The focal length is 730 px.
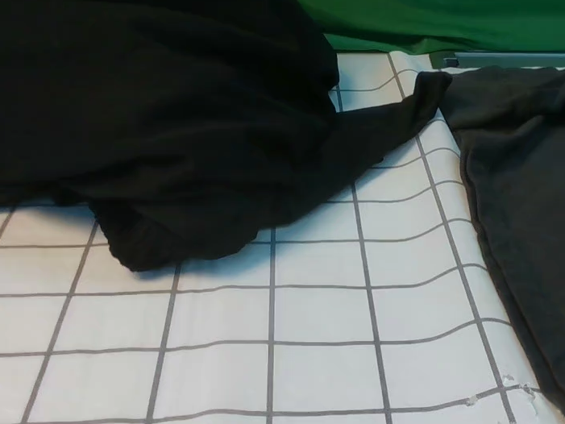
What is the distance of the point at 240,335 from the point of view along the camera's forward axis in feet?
1.056

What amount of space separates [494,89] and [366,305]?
9.34 inches

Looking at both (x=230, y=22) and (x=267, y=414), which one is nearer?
(x=267, y=414)

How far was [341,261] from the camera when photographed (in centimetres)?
36.6

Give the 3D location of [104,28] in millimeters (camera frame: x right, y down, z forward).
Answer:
(-87, -90, 375)

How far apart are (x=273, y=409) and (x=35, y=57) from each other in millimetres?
209

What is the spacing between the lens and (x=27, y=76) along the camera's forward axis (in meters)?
0.371

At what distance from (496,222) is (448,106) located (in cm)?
13.1

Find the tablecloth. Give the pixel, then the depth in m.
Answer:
(207, 381), 0.299 m

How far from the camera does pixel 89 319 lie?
334 millimetres

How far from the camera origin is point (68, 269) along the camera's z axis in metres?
0.366

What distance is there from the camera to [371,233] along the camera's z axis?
1.267ft

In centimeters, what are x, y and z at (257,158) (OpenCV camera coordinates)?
(-1.2, -2.7, 36.8)

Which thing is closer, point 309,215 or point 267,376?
point 267,376

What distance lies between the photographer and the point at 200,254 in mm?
354

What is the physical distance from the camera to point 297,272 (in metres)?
0.359

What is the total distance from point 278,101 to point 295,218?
0.236ft
